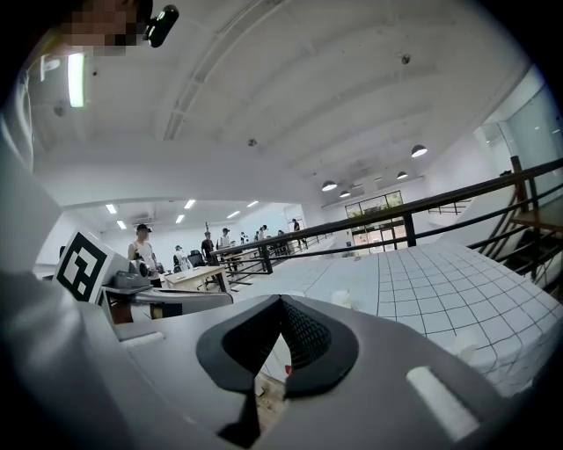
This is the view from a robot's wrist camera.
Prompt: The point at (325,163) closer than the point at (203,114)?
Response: No.

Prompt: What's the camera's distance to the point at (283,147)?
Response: ~11.4 ft.

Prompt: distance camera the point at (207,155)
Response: ~8.1 ft.

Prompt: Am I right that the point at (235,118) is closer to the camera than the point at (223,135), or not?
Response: Yes.

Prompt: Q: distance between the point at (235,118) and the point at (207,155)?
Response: ~3.2 ft.

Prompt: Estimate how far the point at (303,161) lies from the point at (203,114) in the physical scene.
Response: ~10.8 ft.

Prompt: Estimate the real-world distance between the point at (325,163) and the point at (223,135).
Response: ~11.6 ft.

